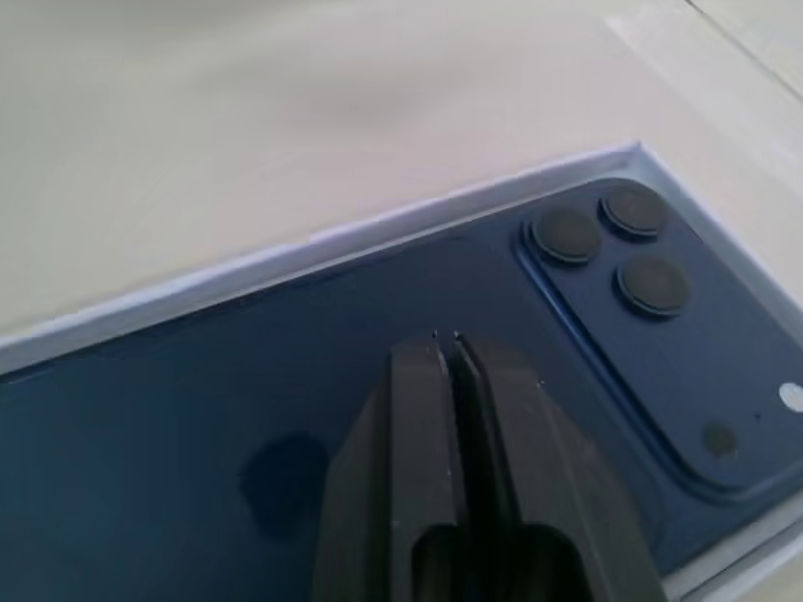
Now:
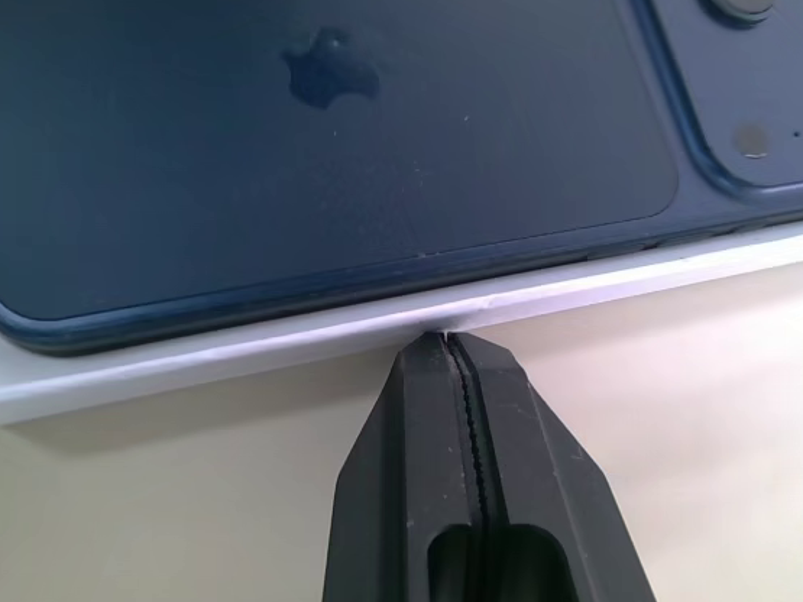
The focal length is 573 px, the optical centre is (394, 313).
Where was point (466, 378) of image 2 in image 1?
on the gripper
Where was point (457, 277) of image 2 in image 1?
out of view
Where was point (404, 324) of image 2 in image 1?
out of view
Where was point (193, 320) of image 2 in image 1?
out of view
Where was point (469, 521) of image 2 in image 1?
on the gripper
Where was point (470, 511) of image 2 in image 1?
on the gripper
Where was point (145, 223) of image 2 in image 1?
out of view
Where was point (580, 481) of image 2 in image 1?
on the gripper
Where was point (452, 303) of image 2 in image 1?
out of view
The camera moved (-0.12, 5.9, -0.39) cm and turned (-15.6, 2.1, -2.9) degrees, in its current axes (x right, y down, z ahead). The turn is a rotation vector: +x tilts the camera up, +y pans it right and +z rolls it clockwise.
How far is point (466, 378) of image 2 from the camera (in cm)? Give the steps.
Same point in image 1: it moves with the camera, so can't triangulate
Depth by eye: about 7.7 cm
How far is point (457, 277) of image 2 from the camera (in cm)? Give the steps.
Same point in image 1: out of view, so can't triangulate
Depth by eye: about 9.3 cm
